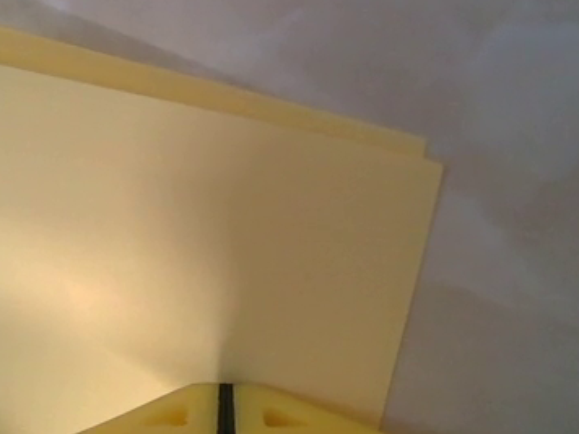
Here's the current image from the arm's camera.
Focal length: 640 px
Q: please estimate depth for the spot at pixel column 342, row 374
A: 81 mm
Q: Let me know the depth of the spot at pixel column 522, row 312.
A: 68 mm
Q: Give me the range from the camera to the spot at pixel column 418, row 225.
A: 68 mm
